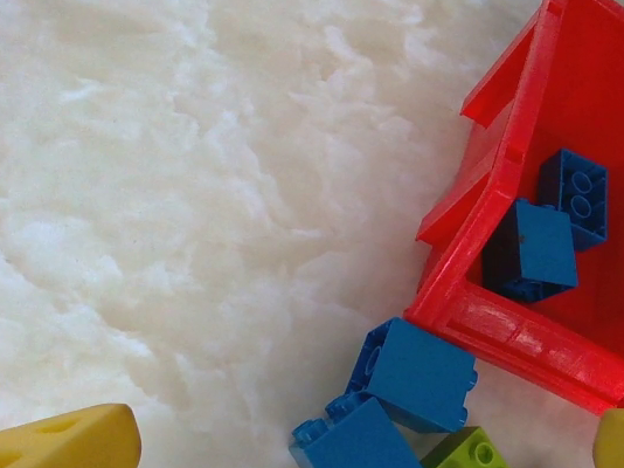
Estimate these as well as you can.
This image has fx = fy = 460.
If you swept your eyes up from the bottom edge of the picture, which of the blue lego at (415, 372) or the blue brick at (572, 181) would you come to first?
the blue lego
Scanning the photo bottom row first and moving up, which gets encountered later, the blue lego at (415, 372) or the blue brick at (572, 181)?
the blue brick
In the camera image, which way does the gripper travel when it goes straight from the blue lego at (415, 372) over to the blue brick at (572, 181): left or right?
right
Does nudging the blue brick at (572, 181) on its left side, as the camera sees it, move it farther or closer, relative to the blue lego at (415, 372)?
farther
